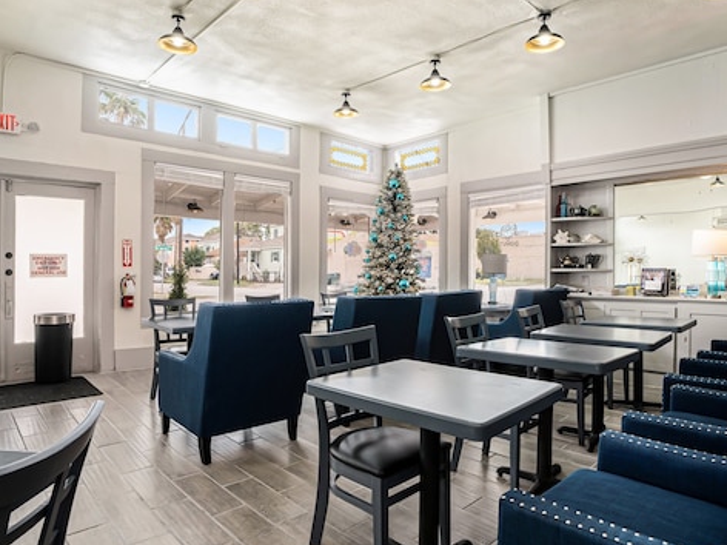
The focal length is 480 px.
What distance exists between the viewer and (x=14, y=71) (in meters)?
5.27

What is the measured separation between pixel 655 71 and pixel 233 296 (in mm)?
6189

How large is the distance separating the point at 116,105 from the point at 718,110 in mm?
7012

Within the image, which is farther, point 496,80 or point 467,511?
point 496,80

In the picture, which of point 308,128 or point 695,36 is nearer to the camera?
point 695,36

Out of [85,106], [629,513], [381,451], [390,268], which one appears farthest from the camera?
[390,268]

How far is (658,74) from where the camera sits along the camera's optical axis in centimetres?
569

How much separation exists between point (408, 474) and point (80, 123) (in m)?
5.76

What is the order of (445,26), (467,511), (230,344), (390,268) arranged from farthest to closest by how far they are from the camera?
(390,268)
(445,26)
(230,344)
(467,511)

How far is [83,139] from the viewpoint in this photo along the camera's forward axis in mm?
5733

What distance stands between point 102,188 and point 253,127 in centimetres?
241

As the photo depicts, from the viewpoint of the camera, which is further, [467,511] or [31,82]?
[31,82]

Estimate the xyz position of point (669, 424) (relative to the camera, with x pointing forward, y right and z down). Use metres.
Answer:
(2.04, 1.28, 0.63)

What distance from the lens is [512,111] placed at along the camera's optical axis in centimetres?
717

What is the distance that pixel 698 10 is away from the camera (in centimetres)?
449

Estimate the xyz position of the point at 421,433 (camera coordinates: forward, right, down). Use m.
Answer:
(1.94, 0.23, 0.65)

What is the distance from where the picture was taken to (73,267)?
228 inches

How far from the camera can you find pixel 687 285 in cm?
590

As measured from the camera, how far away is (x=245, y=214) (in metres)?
7.28

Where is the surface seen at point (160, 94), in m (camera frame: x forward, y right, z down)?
(6.37, -2.69, -2.36)

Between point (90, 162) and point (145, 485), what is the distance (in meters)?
4.36

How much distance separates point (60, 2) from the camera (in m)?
4.27

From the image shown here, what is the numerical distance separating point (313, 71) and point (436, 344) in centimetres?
354
